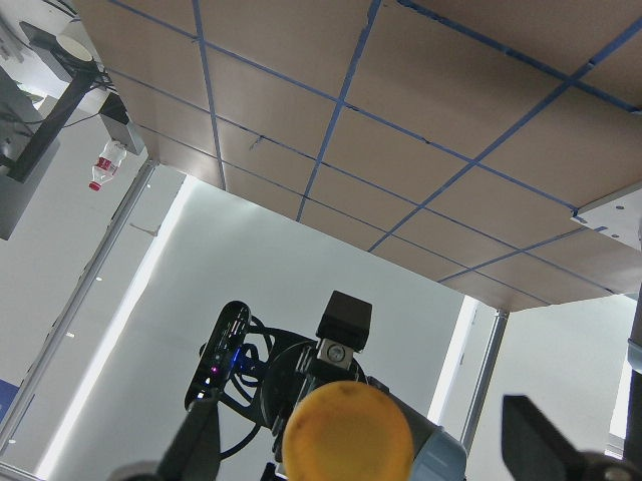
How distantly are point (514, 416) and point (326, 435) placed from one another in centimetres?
5.5

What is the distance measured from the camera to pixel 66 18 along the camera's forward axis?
38.20 inches

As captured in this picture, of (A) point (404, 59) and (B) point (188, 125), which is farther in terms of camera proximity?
(B) point (188, 125)

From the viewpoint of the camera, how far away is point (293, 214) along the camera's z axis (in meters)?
1.375

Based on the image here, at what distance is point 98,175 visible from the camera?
4.510 feet

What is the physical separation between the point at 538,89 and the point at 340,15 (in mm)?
256

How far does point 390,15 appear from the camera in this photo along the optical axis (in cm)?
54.2

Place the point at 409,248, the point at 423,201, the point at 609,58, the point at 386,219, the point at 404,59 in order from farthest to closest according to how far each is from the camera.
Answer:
the point at 409,248
the point at 386,219
the point at 423,201
the point at 404,59
the point at 609,58

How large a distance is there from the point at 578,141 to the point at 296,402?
0.532 meters

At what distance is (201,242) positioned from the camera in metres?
2.475

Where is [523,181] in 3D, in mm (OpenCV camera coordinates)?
(326, -96, 761)

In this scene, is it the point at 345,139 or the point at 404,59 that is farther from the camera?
the point at 345,139

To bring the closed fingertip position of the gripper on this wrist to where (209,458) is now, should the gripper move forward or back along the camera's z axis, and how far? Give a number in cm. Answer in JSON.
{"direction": "back", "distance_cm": 2.8}

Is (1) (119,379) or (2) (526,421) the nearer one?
(2) (526,421)

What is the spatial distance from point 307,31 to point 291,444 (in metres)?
0.588

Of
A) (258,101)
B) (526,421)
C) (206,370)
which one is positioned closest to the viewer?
(526,421)

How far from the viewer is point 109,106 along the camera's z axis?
1235 mm

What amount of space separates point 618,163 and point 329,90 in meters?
0.423

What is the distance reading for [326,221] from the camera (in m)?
1.321

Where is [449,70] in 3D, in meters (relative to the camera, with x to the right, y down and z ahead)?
(0.160, -0.214, 0.588)

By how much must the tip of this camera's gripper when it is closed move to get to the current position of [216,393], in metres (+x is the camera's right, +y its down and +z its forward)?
(-0.092, 0.057, 0.190)

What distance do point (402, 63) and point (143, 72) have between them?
54.8 cm

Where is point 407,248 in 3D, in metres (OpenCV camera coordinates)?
(0.230, 0.020, 1.270)

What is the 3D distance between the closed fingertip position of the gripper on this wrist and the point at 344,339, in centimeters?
9.8

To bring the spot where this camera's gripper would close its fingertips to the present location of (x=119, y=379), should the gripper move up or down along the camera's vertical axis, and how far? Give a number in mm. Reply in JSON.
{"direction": "down", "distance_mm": 631}

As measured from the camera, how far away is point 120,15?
0.752 m

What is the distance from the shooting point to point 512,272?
114.3 centimetres
